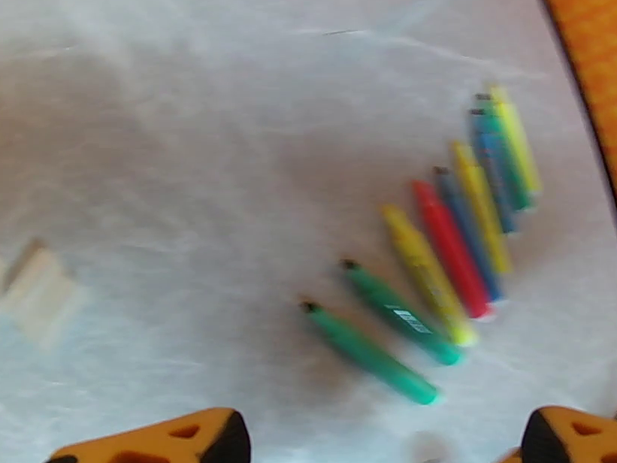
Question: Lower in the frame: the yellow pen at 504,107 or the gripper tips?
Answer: The gripper tips.

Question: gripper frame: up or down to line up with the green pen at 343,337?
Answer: Down.

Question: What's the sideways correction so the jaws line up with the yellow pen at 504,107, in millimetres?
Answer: Right: 154 millimetres.

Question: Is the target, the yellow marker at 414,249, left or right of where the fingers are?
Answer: Right.

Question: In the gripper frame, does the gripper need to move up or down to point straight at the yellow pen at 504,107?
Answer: Down.

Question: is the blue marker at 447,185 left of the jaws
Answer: No.

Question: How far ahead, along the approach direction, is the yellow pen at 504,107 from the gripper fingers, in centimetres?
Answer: Roughly 40.6 centimetres.

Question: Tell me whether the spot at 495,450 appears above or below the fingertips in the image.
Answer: Below.

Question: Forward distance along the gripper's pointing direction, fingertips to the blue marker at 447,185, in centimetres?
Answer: Roughly 28.4 centimetres.

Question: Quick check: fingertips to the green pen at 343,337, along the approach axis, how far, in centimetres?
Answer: Roughly 14.7 centimetres.

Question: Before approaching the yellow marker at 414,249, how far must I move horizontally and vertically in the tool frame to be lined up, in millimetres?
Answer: Right: 42 millimetres; down: 117 millimetres.

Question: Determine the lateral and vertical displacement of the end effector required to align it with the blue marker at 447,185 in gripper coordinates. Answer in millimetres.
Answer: Right: 75 millimetres; down: 103 millimetres.

